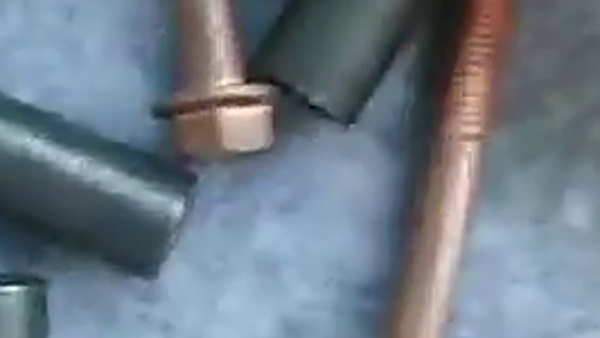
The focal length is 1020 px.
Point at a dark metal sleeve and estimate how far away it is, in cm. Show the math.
Location: (98, 194)
Edges: (45, 235), (87, 130)
Span in pixels = sqrt((87 - 45)^2 + (235 - 130)^2) = 113 px
Actual span: about 1.7 cm
Distance = focal length * actual span / span in pixels = 1020 * 1.7 / 113 = 15.3 cm
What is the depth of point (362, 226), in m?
0.16
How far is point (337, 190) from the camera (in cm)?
16.1
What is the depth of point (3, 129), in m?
0.15
